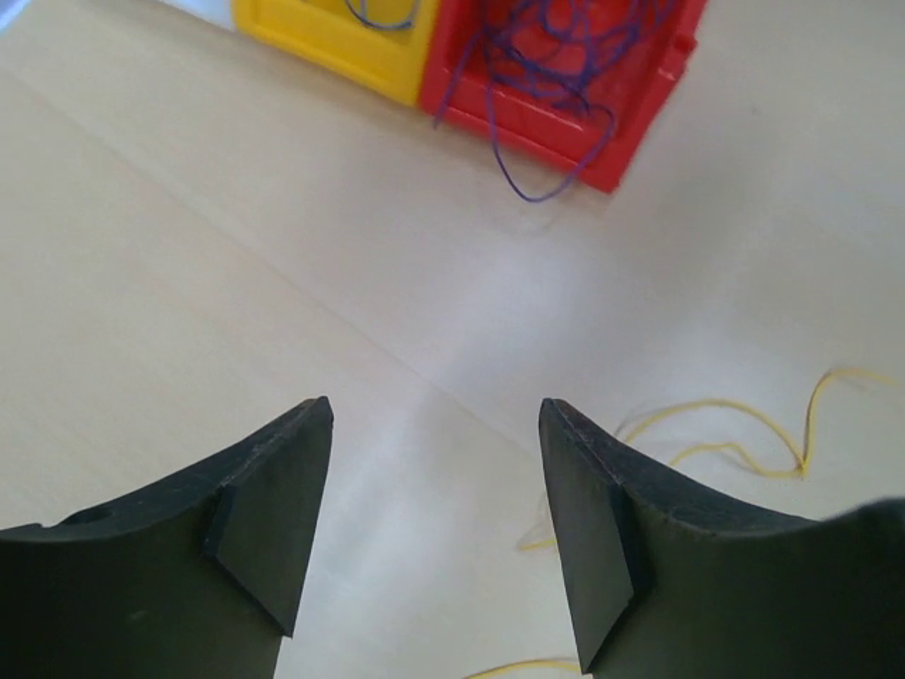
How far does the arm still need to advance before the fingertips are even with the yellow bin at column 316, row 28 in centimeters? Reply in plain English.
25 cm or so.
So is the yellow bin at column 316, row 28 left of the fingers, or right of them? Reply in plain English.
My answer: left.
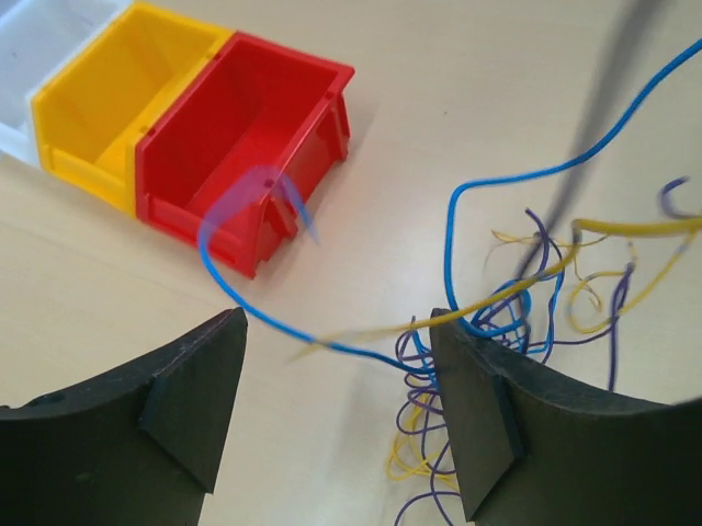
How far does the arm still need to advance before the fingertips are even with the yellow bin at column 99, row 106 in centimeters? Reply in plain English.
29 cm or so.
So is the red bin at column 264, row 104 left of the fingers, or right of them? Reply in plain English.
My answer: left.
